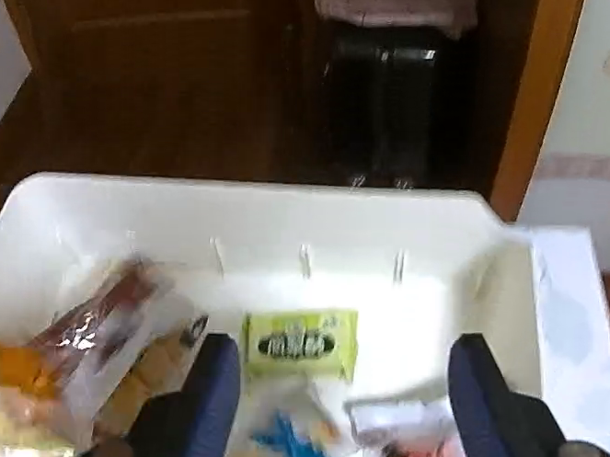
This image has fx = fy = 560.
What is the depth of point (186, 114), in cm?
142.1
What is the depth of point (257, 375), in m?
0.316
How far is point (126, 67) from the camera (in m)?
1.512
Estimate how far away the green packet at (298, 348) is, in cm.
33.9
